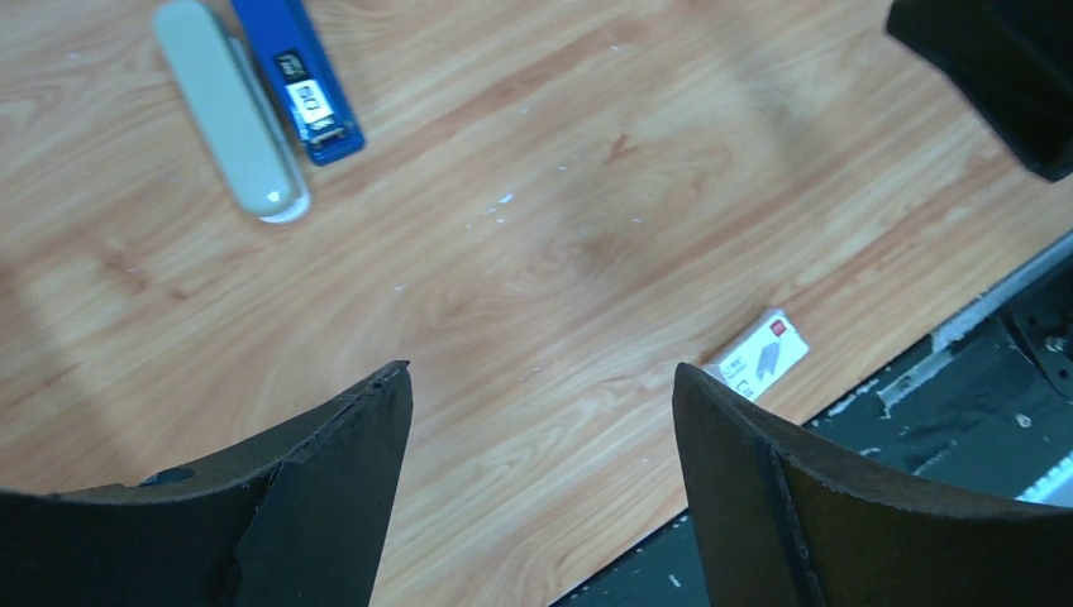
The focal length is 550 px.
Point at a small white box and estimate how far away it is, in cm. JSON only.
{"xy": [769, 348], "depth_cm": 31.6}
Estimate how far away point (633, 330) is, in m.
0.325
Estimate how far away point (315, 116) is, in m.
0.272
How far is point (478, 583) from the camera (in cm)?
30.6
